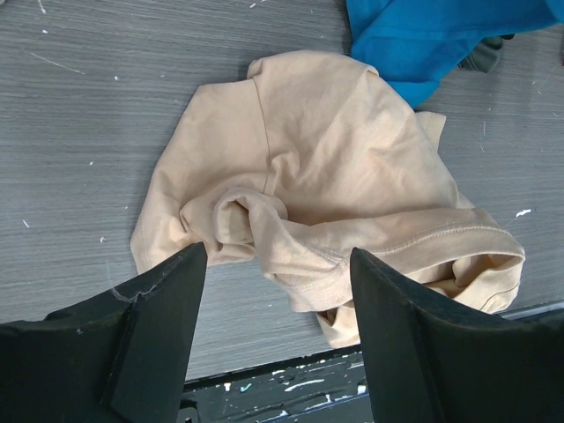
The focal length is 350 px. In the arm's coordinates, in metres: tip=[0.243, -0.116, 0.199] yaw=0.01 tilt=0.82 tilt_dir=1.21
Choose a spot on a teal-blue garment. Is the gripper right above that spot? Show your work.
Teal-blue garment: pixel (414, 40)
Going straight down, the gripper lands at: (227, 219)
Gap right in the picture ~ 0.189 m
Gap up in the picture ~ 0.158 m
Picture right, in the arm's axes = (cos(yaw), sin(yaw)) = (cos(0.01), sin(0.01)) = (1.000, 0.010)
Picture up, in the arm's axes = (-sin(yaw), cos(yaw)) = (-0.010, 1.000)
Move = gap right * picture right + gap up * picture up = 0.189 * (1.000, 0.010) + 0.158 * (-0.010, 1.000) = (0.187, 0.160) m
Target = tip + move = (0.243, -0.116) + (0.187, 0.160) = (0.430, 0.044) m
Distance to move = sqrt(0.187**2 + 0.160**2) = 0.246 m
Lined up (within 0.02 m)? 0.246 >= 0.02, so no
